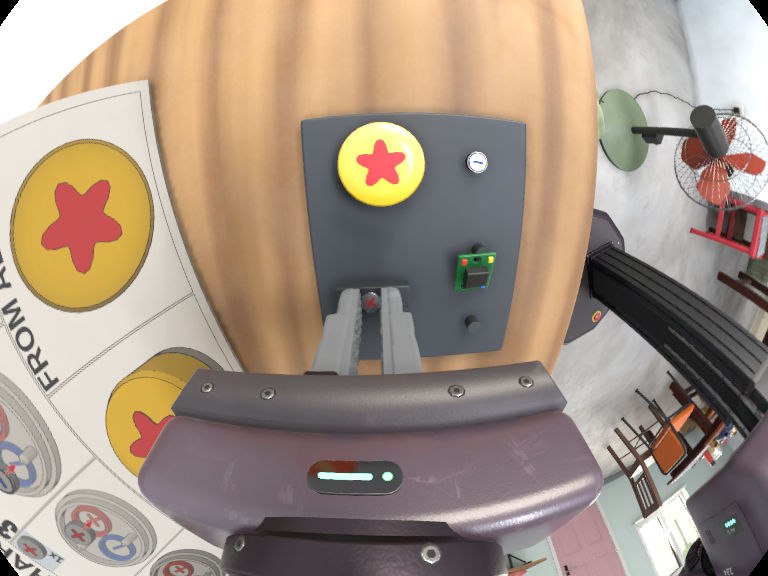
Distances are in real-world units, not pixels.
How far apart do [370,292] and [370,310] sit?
0.034ft

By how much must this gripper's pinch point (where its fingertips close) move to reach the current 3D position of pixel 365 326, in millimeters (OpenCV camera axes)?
(-5, 16, 20)

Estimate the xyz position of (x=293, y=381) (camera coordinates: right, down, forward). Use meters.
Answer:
(-0.025, 0.026, 0.073)

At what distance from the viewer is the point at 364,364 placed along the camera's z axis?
20.3 cm

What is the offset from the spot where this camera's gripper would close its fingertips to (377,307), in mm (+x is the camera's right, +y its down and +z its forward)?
(4, 2, -4)

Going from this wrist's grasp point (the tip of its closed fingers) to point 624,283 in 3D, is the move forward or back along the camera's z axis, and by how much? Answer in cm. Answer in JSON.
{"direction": "forward", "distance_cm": 42.4}

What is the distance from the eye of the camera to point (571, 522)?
1964mm

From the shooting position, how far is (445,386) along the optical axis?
0.230 ft

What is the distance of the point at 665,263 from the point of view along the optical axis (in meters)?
1.031

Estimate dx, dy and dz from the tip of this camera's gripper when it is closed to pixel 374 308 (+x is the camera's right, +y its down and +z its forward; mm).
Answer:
(2, 3, -4)

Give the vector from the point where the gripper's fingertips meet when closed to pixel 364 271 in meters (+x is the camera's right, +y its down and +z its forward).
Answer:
(-0.004, -0.019, 0.004)

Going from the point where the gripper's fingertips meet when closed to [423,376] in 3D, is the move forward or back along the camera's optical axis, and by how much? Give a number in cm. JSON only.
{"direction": "back", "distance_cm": 8.9}

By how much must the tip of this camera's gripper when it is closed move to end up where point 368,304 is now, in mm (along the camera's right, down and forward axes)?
(-1, 0, -5)

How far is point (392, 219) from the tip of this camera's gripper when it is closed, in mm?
50

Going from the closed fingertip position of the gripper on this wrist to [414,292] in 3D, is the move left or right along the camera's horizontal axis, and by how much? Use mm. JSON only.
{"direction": "right", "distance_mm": 27}

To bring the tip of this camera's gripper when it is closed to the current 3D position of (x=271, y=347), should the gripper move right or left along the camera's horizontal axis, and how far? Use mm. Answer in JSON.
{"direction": "left", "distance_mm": 77}

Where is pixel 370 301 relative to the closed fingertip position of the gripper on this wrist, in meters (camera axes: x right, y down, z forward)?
(0.000, -0.001, -0.005)

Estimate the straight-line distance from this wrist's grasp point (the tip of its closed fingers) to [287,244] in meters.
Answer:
0.063
